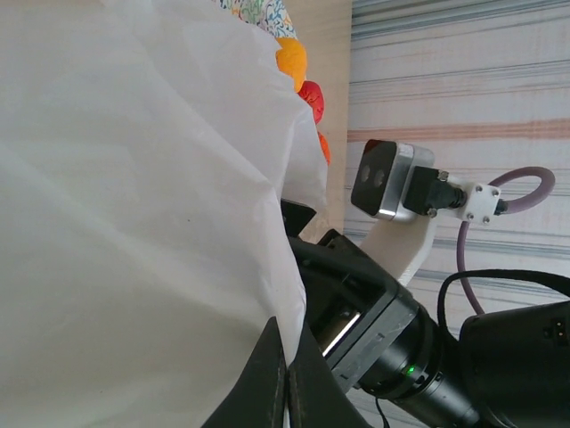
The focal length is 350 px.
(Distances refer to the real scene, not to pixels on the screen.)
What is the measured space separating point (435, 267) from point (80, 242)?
0.693m

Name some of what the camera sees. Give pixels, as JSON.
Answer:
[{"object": "plastic bag", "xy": [134, 222]}]

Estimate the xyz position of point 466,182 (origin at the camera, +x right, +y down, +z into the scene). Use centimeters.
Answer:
(9.1, -1.4, 17.0)

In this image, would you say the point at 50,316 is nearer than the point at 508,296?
Yes

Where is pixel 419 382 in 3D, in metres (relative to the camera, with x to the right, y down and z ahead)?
(0.075, 0.092, 0.186)

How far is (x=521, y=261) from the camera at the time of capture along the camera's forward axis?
2.139 ft

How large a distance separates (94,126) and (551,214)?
73.9cm

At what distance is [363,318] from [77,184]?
170 mm

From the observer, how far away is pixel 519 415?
0.167 metres

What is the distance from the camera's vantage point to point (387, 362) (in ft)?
0.583

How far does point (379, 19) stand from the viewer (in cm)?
72.0

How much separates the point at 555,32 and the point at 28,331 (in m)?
0.829

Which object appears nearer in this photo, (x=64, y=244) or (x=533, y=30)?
(x=64, y=244)

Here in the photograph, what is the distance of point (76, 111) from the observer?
0.195 meters

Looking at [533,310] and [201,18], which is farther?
[201,18]

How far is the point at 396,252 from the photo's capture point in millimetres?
184

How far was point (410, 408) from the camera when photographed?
0.194 metres

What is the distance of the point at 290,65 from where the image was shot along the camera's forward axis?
347mm
